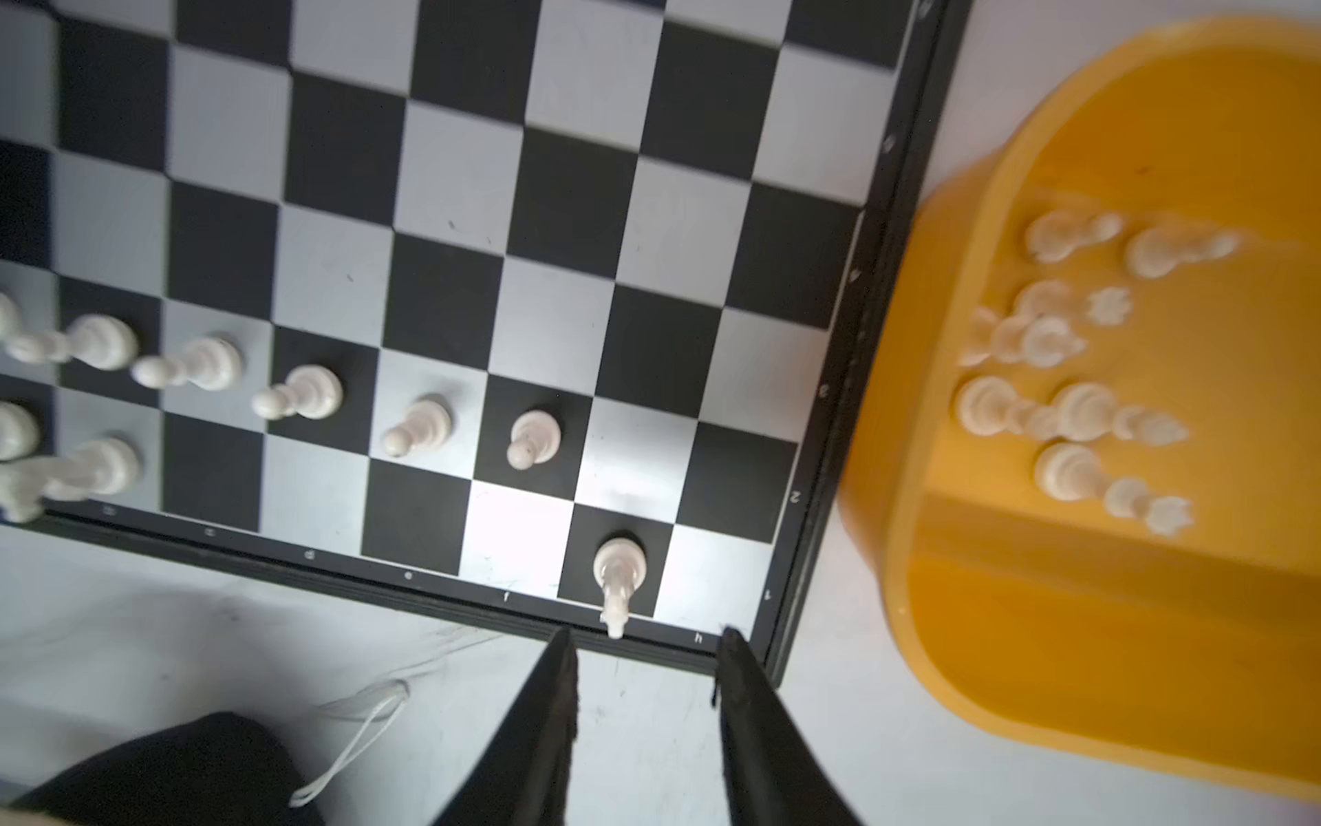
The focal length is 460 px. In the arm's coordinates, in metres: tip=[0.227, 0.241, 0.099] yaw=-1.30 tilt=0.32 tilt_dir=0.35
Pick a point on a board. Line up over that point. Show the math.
Board: pixel (506, 208)
Going straight down, the gripper lands at: (643, 517)
Error right in the picture ≈ -0.042 m
Error up in the picture ≈ 0.096 m
Picture right, in the arm's axes = (cos(yaw), sin(yaw)) = (cos(-1.30), sin(-1.30)) = (0.267, -0.964)
Picture up, in the arm's axes = (-sin(yaw), cos(yaw)) = (0.964, 0.267)
Move = error right × picture right + error up × picture up = -0.042 × (0.267, -0.964) + 0.096 × (0.964, 0.267) = (0.081, 0.066) m
Goal = tip + move = (0.227, 0.241) + (0.081, 0.066) = (0.308, 0.307) m
Distance to move = √(0.081² + 0.066²) = 0.104 m
Lined up already (within 0.02 m)? 0.104 ≥ 0.02, so no
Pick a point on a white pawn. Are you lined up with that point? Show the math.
White pawn: pixel (309, 394)
Going straight down, the gripper lands at: (643, 517)
Error right in the picture ≈ -0.104 m
Error up in the picture ≈ 0.042 m
Picture right, in the arm's axes = (cos(yaw), sin(yaw)) = (cos(-1.30), sin(-1.30)) = (0.267, -0.964)
Picture up, in the arm's axes = (-sin(yaw), cos(yaw)) = (0.964, 0.267)
Move = error right × picture right + error up × picture up = -0.104 × (0.267, -0.964) + 0.042 × (0.964, 0.267) = (0.013, 0.111) m
Goal = tip + move = (0.227, 0.241) + (0.013, 0.111) = (0.240, 0.352) m
Distance to move = √(0.013² + 0.111²) = 0.112 m
Lined up (within 0.02 m)? 0.112 ≥ 0.02, so no
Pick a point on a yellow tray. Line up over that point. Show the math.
Yellow tray: pixel (1103, 641)
Going straight down, the gripper lands at: (643, 517)
Error right in the picture ≈ 0.162 m
Error up in the picture ≈ -0.043 m
Picture right, in the arm's axes = (cos(yaw), sin(yaw)) = (cos(-1.30), sin(-1.30)) = (0.267, -0.964)
Picture up, in the arm's axes = (-sin(yaw), cos(yaw)) = (0.964, 0.267)
Move = error right × picture right + error up × picture up = 0.162 × (0.267, -0.964) + (-0.043) × (0.964, 0.267) = (0.002, -0.168) m
Goal = tip + move = (0.227, 0.241) + (0.002, -0.168) = (0.229, 0.073) m
Distance to move = √(0.002² + (-0.168)²) = 0.168 m
Lined up already (within 0.02 m)? 0.168 ≥ 0.02, so no
